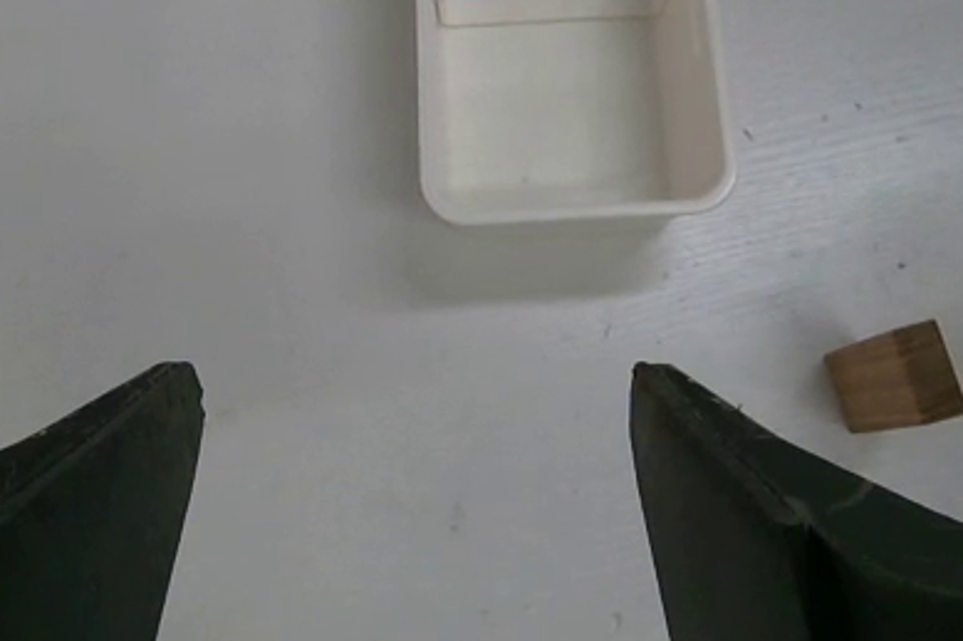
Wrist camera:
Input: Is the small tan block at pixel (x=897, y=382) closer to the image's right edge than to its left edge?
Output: yes
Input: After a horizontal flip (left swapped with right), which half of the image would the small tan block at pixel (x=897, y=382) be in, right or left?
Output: left
